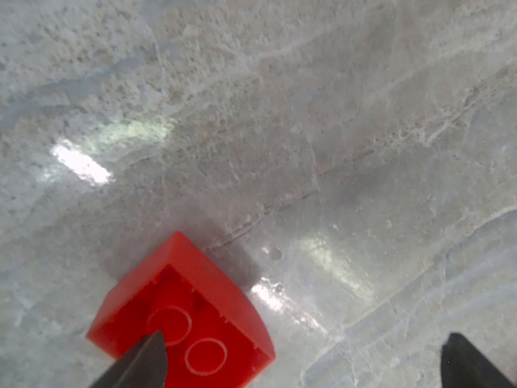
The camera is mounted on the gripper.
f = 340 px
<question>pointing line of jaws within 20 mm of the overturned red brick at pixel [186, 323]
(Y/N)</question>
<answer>N</answer>
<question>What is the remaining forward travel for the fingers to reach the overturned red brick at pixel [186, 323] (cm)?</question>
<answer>around 0.7 cm</answer>
